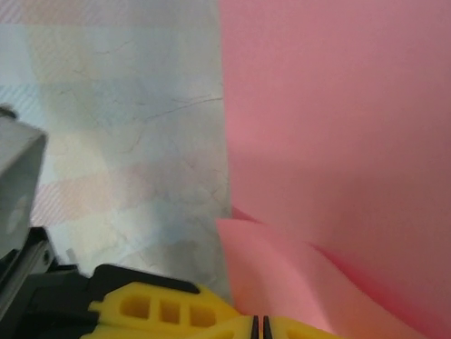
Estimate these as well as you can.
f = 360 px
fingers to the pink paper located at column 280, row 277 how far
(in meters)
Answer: That's about 0.028 meters.
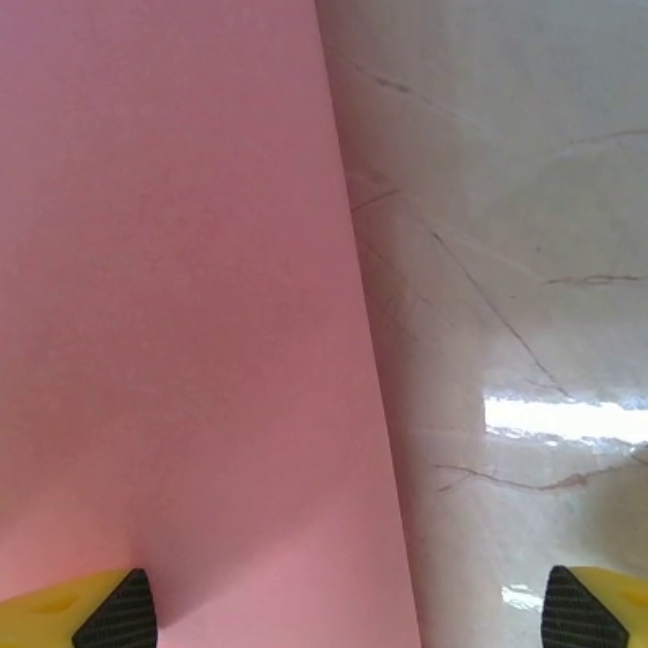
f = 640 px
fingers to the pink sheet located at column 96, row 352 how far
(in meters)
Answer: That's about 0.050 meters.
